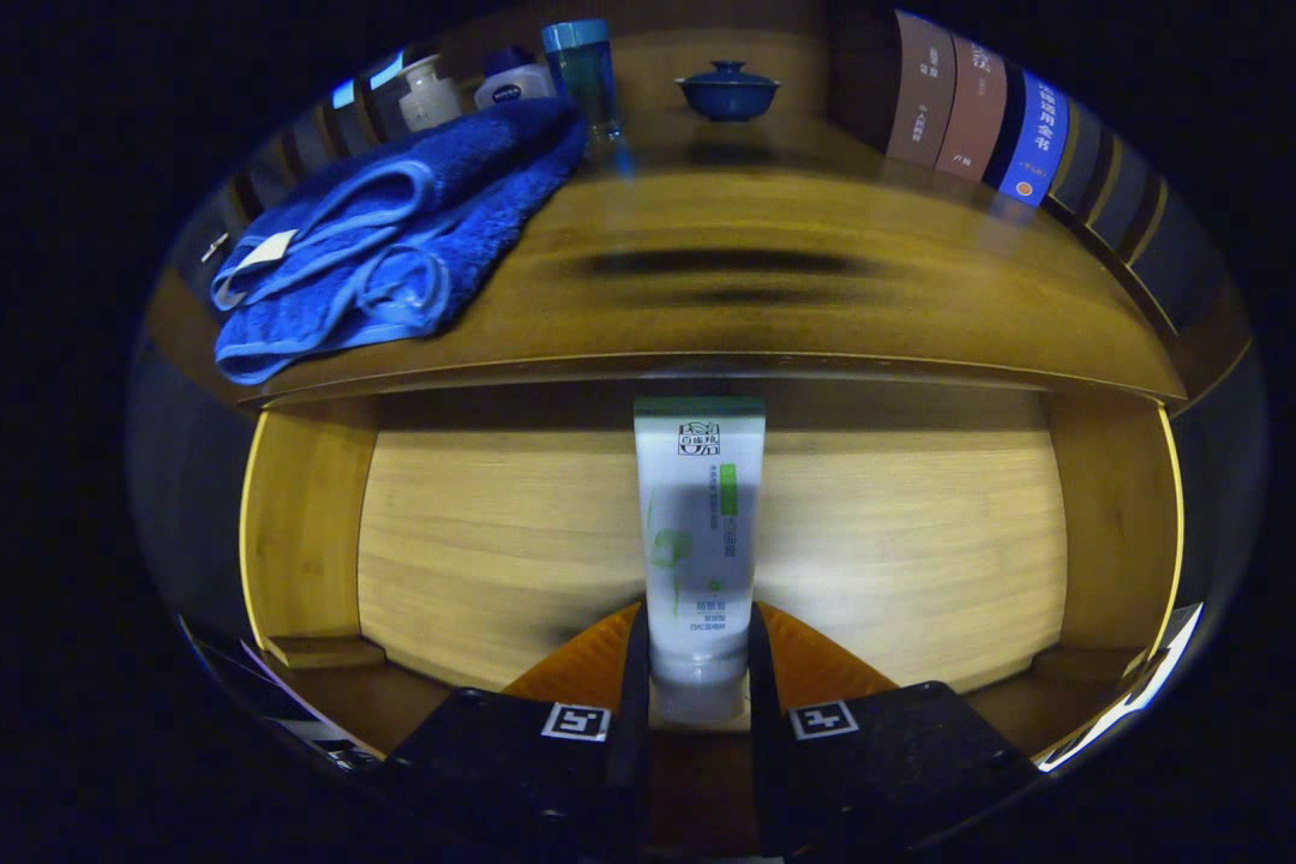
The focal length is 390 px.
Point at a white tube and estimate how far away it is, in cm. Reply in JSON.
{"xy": [699, 527], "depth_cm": 10.7}
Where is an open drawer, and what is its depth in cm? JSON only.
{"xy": [501, 540], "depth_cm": 20.0}
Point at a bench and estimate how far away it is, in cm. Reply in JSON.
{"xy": [766, 299], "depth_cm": 9.4}
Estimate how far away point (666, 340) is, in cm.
9.0
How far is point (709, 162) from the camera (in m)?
0.13
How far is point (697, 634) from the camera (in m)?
0.11
